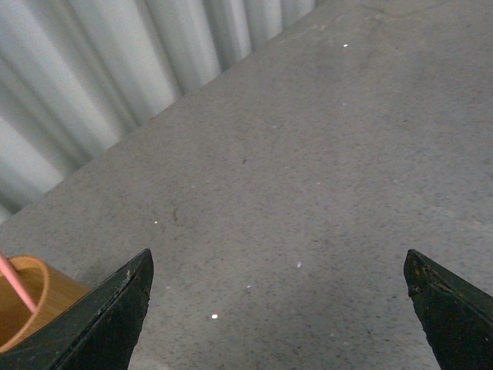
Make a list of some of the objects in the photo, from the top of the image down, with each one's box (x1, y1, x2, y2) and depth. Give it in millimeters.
- white curtain: [0, 0, 316, 223]; 471 mm
- pink straw: [0, 251, 36, 313]; 248 mm
- brown cup: [0, 255, 89, 353]; 237 mm

